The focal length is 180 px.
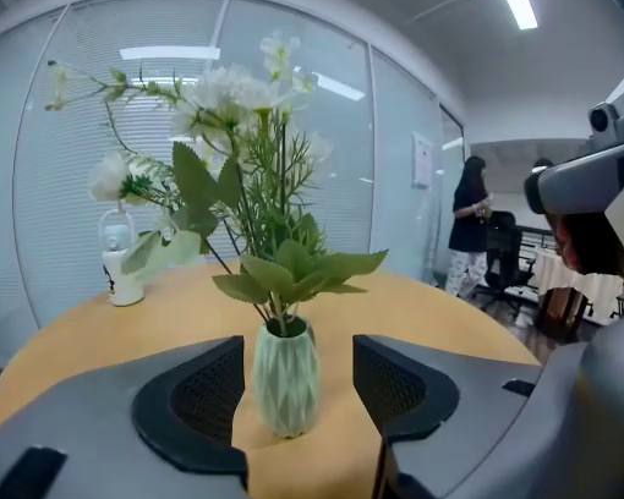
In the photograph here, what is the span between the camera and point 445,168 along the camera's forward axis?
1.762 meters

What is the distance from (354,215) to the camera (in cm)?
117.2

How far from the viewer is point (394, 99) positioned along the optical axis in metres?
1.191

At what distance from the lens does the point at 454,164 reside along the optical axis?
188.1 centimetres

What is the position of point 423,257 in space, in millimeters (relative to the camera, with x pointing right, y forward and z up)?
(1155, 1770, -84)

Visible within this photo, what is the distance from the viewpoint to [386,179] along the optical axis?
1.268m

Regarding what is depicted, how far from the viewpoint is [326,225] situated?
107.4cm

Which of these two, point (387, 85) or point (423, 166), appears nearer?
point (387, 85)

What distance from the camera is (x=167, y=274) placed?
50.8cm

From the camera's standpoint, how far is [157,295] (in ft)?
1.200

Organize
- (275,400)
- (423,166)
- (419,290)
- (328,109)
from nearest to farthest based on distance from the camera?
1. (275,400)
2. (419,290)
3. (328,109)
4. (423,166)

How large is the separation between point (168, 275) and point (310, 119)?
1.006 m

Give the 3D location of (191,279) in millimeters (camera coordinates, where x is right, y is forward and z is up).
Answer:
(-366, 493, -93)

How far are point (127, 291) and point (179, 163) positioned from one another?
0.416m

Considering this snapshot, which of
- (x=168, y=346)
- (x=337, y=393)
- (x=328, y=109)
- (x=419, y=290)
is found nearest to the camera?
(x=337, y=393)

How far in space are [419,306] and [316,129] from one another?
3.241 feet

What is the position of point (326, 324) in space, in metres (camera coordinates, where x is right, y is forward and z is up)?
(0.027, 0.331, -0.140)

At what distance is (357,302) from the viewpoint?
42.0 cm

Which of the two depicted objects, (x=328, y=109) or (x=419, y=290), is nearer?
(x=419, y=290)

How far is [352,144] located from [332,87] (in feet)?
1.270

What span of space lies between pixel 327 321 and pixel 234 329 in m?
0.172

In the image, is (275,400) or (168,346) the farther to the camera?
(168,346)

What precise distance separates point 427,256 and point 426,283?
33.6cm
